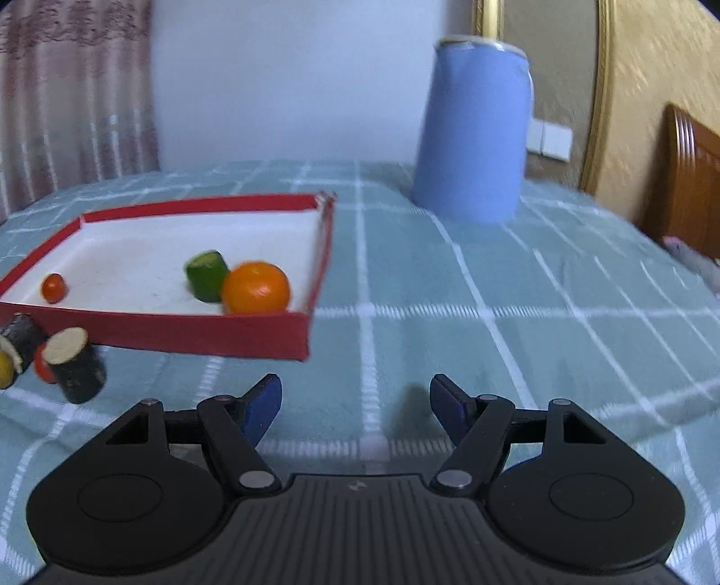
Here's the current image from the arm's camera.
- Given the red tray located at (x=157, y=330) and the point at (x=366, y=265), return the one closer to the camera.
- The red tray located at (x=157, y=330).
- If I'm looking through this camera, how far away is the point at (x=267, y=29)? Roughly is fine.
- About 0.82 m.
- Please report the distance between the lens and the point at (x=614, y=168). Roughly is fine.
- About 0.71 m.
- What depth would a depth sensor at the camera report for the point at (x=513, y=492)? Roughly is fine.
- About 0.05 m.
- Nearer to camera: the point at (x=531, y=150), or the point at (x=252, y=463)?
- The point at (x=252, y=463).
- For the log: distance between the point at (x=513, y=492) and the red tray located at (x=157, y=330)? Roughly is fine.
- About 0.19 m.
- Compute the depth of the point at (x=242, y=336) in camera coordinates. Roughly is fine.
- About 0.17 m.
